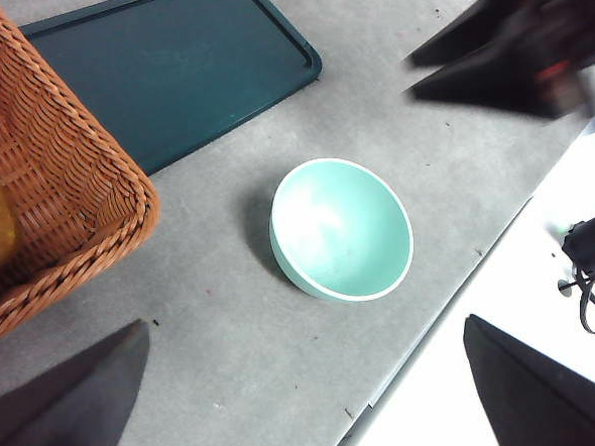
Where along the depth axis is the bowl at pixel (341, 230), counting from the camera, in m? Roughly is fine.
The bowl at pixel (341, 230) lies at roughly 0.42m from the camera.
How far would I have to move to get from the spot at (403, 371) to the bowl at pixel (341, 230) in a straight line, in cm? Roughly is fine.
The 3D distance between the spot at (403, 371) and the bowl at pixel (341, 230) comes to 13cm.
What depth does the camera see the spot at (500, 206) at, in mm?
In this image, the depth of the spot at (500, 206) is roughly 508mm.
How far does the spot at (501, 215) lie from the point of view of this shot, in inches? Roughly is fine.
The distance between the lens and the spot at (501, 215) is 20in.
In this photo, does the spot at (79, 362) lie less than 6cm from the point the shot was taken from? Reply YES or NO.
NO
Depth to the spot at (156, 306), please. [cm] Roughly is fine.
The camera sees the spot at (156, 306) at a depth of 33cm.
